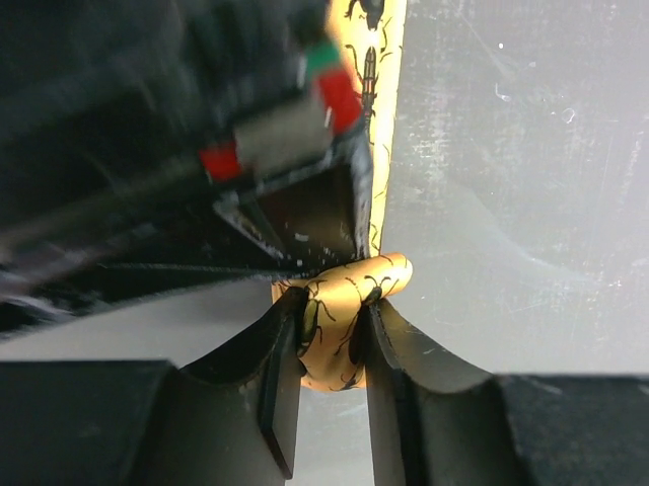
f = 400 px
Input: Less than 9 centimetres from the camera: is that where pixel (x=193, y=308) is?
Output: Nope.
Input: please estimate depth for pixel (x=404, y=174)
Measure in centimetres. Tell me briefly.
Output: Along the camera's viewing axis, pixel (x=404, y=174) is 14.5 centimetres out.
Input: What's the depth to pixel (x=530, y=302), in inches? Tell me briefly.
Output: Relative to the camera, pixel (x=530, y=302) sits at a depth of 6.6 inches.
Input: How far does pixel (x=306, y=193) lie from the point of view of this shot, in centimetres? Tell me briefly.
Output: In this image, the depth of pixel (x=306, y=193) is roughly 8.7 centimetres.
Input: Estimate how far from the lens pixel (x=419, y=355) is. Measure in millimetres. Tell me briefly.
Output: From where the picture was taken, pixel (x=419, y=355) is about 83 millimetres away.
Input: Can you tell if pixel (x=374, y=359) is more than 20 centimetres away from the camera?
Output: Nope.
